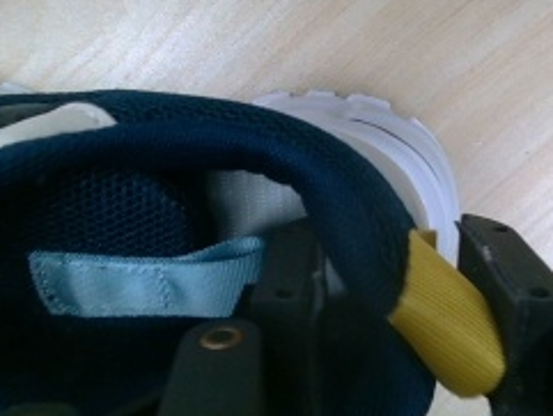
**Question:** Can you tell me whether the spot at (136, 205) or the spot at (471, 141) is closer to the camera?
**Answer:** The spot at (136, 205).

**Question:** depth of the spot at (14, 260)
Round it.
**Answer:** 4in.

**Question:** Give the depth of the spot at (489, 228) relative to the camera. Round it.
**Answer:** 4in.

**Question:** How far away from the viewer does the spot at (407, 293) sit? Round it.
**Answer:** 3in.

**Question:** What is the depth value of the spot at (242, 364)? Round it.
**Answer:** 3in.

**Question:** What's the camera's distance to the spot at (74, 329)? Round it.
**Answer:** 4in.

